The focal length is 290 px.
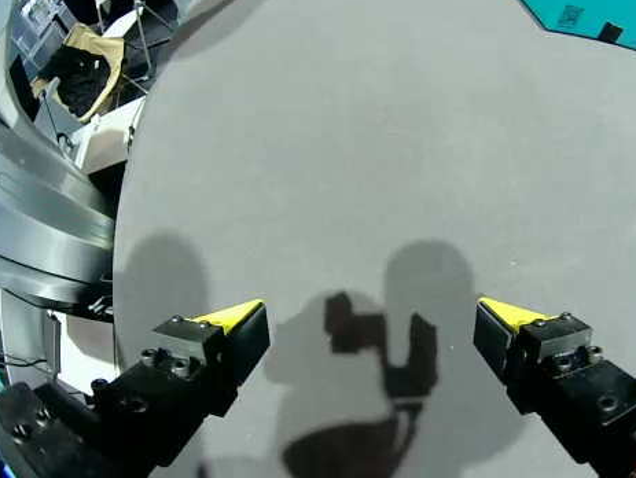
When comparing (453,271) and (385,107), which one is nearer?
(453,271)

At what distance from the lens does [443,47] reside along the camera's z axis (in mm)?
271

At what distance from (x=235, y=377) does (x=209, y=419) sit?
0.207m

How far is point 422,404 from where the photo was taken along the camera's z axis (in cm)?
19.9

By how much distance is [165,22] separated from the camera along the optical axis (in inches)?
56.54

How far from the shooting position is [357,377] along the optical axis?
0.707 feet

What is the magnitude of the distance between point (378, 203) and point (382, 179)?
2.4cm

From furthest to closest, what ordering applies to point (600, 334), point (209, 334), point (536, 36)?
1. point (536, 36)
2. point (600, 334)
3. point (209, 334)

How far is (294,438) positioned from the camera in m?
0.212

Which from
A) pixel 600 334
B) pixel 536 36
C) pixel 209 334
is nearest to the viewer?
pixel 209 334

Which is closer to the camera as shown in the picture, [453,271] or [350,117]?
[453,271]

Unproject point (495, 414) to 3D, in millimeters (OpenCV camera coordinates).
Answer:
(139, 158, 182)

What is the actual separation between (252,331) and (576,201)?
11.80 inches

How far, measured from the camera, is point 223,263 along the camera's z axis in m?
0.260

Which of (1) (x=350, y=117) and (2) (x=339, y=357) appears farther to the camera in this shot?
(1) (x=350, y=117)

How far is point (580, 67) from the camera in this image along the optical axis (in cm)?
22.5

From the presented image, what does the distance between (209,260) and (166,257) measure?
5.6cm

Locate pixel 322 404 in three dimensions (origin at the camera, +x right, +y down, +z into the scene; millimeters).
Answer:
(-3, 138, 216)

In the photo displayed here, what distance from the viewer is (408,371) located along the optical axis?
0.684ft

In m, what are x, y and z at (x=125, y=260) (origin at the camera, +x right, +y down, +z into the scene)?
(-0.227, 0.032, 0.287)

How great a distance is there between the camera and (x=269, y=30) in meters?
0.330

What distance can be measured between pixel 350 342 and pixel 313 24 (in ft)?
1.262

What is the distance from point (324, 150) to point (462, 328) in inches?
7.90
